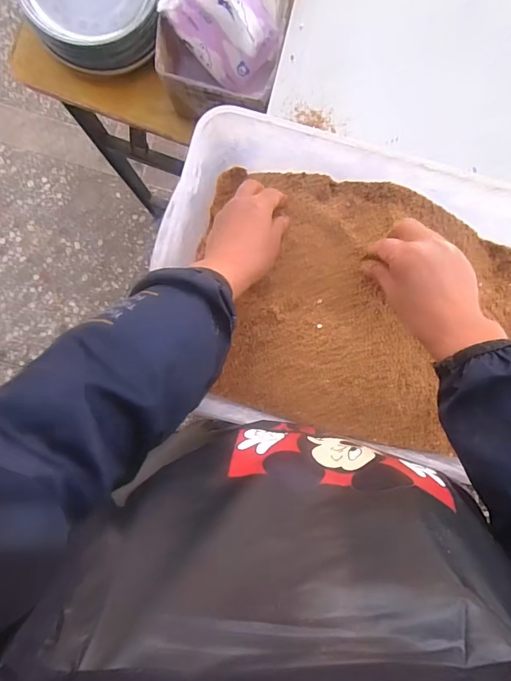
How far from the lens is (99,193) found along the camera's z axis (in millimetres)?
1468

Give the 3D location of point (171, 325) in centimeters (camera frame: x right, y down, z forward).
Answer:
(-6.1, -1.1, 34.4)

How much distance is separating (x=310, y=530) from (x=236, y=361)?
25.9cm

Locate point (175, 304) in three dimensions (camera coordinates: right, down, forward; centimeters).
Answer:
(-6.1, -2.7, 35.9)

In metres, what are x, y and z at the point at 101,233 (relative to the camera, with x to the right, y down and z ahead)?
(-0.475, -0.331, 1.481)

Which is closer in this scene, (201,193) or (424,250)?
(424,250)

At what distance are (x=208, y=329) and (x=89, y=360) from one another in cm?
9.6

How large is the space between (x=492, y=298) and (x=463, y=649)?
1.431 ft

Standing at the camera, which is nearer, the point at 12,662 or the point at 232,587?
the point at 12,662

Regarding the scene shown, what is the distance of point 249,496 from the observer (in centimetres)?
26.3

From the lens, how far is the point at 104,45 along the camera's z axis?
0.663 m

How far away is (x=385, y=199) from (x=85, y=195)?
125.3 centimetres

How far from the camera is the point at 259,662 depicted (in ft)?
0.536

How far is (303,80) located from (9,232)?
4.123ft

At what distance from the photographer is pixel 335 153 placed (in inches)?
17.08

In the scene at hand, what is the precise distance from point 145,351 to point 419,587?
0.218 metres

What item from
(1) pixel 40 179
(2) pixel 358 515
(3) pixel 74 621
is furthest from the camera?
(1) pixel 40 179

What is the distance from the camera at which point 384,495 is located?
10.10 inches

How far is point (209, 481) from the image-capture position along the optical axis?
0.909ft

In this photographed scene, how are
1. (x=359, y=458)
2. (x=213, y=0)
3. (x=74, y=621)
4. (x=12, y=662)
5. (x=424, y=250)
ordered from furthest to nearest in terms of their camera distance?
(x=213, y=0) > (x=424, y=250) > (x=359, y=458) > (x=74, y=621) > (x=12, y=662)

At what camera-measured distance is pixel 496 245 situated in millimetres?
527

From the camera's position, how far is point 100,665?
165 mm

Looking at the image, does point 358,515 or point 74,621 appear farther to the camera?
point 358,515
